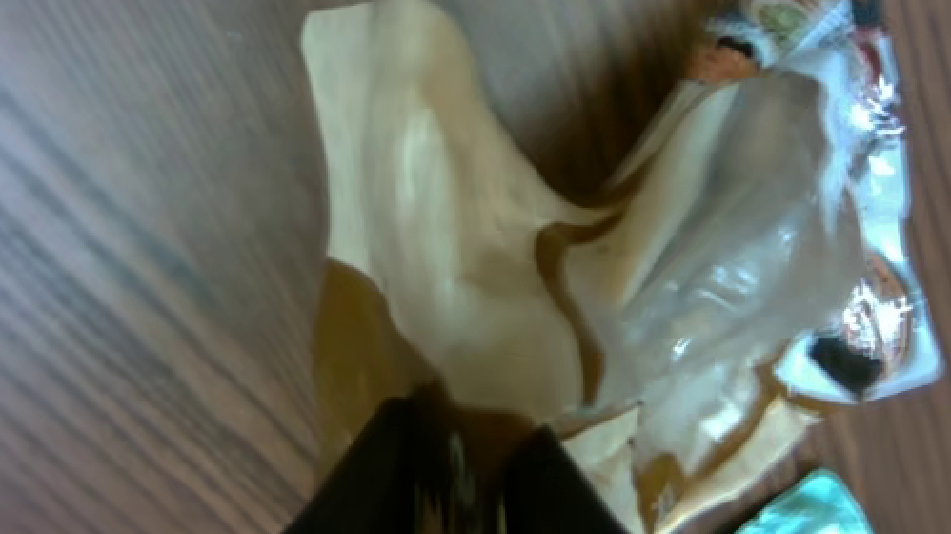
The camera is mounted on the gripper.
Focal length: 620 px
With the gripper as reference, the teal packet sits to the right.
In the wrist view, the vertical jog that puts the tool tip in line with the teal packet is 124 mm down.
